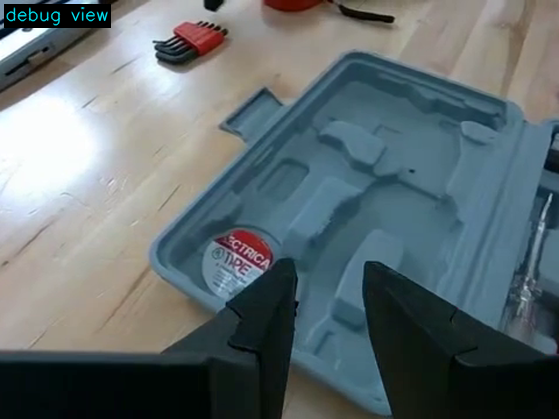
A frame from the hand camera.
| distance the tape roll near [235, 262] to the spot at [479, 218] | 12.3 cm |
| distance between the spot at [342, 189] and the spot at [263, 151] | 5.6 cm |
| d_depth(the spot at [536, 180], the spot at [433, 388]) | 13.2 cm |
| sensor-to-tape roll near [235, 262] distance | 18.6 cm |
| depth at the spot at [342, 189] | 19.5 cm |
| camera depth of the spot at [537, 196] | 19.9 cm |
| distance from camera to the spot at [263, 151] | 22.4 cm |
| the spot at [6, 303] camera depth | 17.9 cm |
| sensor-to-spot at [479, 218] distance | 18.5 cm |
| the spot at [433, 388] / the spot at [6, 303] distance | 19.3 cm |
